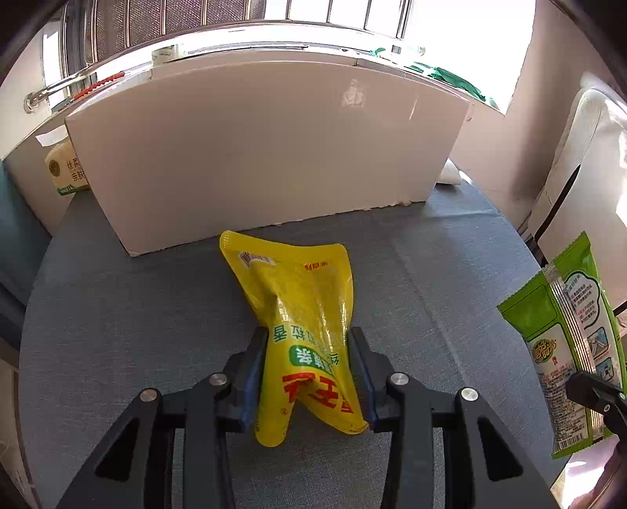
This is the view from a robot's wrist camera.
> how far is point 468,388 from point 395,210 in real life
6.9 inches
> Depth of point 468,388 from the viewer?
2.6 inches
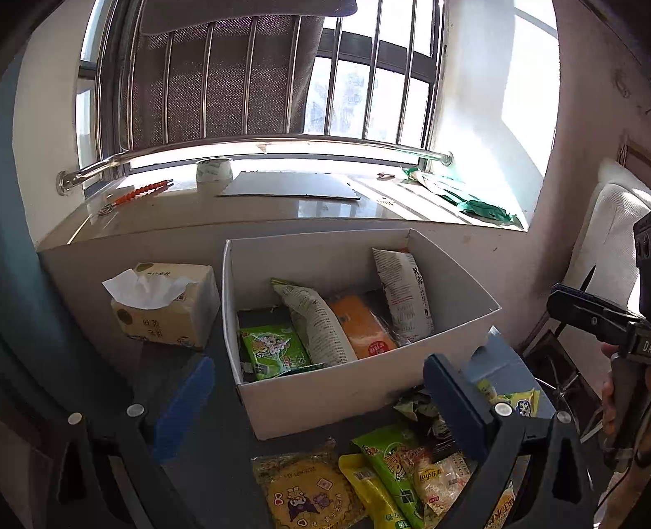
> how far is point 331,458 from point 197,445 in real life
5.4 inches
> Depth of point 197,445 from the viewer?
7.3 inches
